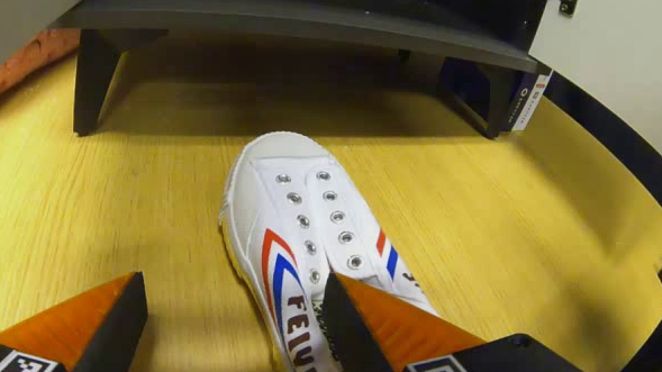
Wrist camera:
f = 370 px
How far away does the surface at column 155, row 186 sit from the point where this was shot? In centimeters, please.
22.0
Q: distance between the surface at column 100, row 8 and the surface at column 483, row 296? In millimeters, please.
332
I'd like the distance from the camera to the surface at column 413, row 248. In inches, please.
9.8
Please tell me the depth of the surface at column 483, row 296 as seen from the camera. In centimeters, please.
23.1
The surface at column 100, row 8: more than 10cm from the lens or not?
yes
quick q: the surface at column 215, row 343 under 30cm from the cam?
yes
